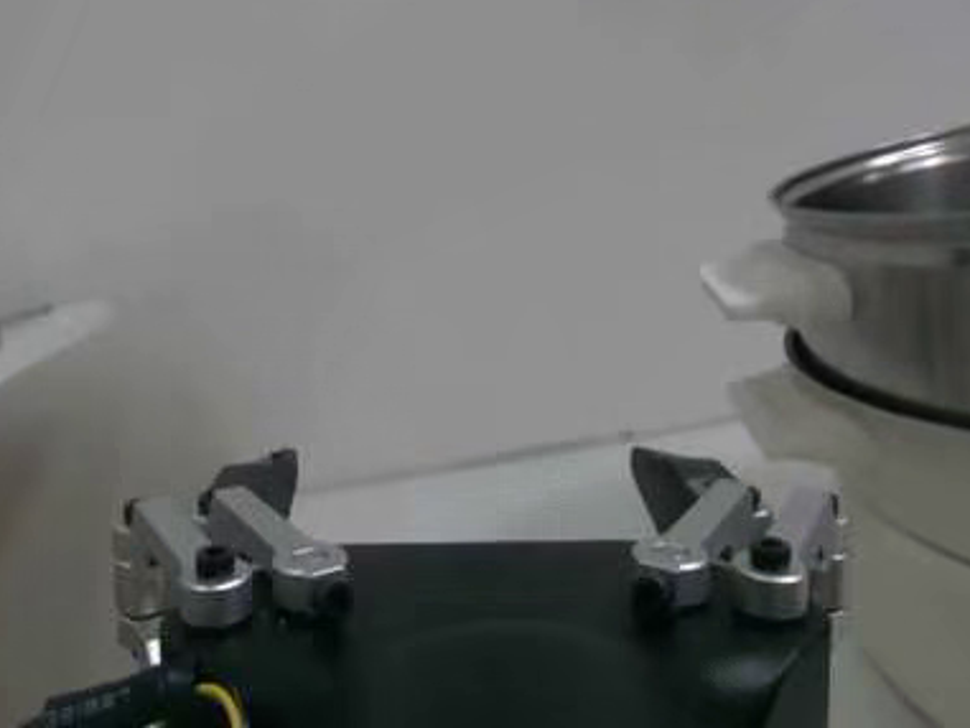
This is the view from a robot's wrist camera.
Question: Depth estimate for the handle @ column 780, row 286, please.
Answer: 33.3 cm

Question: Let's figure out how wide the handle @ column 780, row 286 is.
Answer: 5.5 cm

